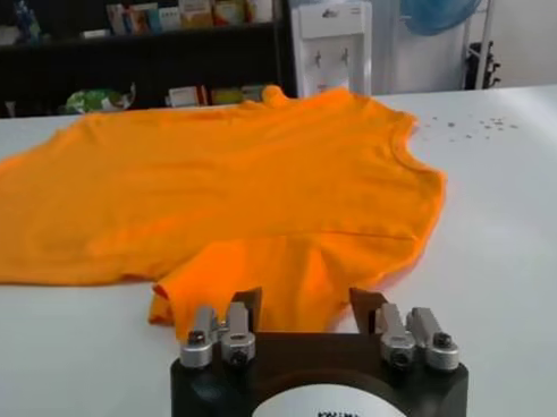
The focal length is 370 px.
Operator: Tell me the distance from the viewpoint to the sleeve at (302, 278). Use cm.
Robot: About 24.9 centimeters
Operator: depth from camera for point (18, 189)
Use cm.
Robot: About 44.1 centimeters
Operator: Please give distance of the sleeve at (302, 278) from point (155, 64). Use cm.
Robot: About 195.0 centimeters
Operator: What's the as-the-crow-flies distance from point (111, 304) to point (18, 189), in cm?
Robot: About 27.6 centimeters
